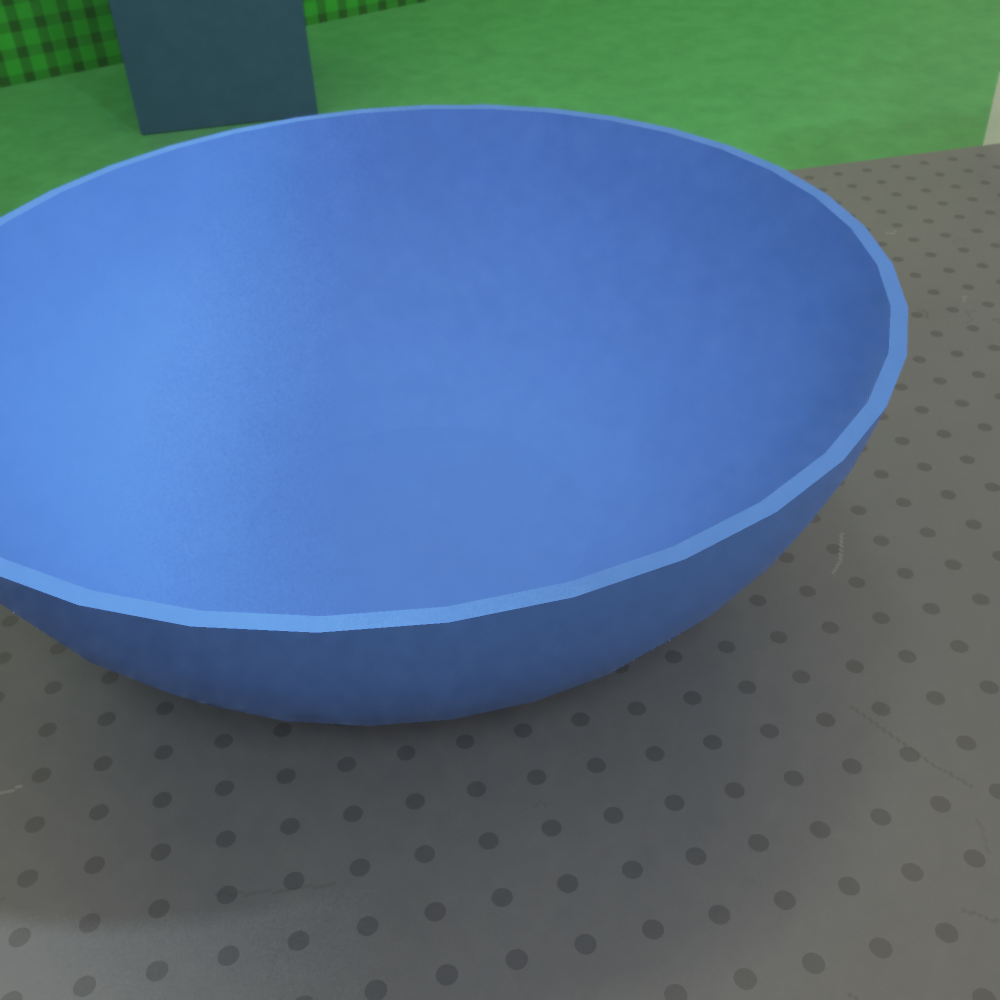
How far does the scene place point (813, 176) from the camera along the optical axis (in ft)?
1.355

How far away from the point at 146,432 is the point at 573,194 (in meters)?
0.123

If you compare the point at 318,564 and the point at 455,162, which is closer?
the point at 318,564

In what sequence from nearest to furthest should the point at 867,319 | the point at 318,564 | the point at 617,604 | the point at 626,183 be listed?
the point at 617,604 < the point at 867,319 < the point at 318,564 < the point at 626,183

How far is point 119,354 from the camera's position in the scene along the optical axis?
10.67 inches

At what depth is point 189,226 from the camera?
286mm

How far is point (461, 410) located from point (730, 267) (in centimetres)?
7.6

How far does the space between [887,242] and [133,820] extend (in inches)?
11.44

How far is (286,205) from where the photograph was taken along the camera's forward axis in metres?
0.297

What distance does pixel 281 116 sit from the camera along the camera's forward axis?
240.3cm

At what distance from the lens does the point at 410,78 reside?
2.585 m

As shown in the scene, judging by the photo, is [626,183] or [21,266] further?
[626,183]

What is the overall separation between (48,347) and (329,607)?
0.089 meters

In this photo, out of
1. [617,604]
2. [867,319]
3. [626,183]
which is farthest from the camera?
[626,183]

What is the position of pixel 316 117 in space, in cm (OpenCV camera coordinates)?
(-4.7, -9.9, 29.3)

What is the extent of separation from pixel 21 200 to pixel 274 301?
208.1cm

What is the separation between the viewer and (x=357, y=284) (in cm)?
30.3

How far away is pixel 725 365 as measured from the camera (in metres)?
0.263

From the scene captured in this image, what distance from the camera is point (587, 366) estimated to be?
0.950ft

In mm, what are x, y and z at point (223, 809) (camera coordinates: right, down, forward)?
(-50, 56, 205)

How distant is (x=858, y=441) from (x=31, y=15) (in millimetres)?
2907

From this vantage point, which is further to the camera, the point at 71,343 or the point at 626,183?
the point at 626,183

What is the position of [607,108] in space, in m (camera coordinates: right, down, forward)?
(0.226, -0.823, 2.381)
